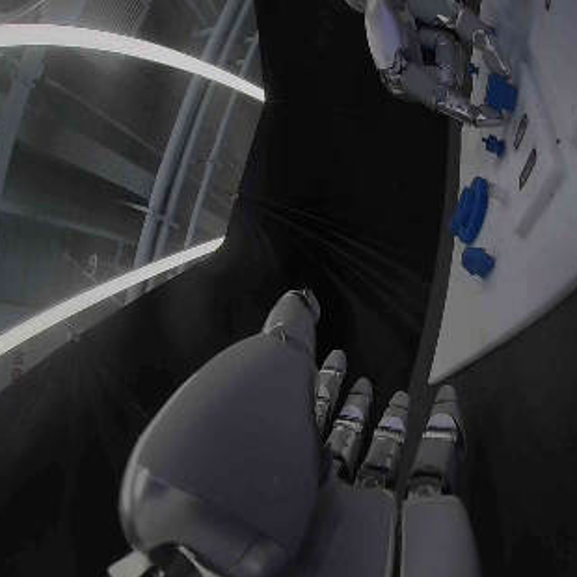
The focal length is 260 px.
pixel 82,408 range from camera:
55.4 cm.
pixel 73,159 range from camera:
149.6 cm.
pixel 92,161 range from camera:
165.8 cm.
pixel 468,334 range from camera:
15.3 cm.
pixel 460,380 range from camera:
15.3 cm.
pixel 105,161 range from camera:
178.0 cm.
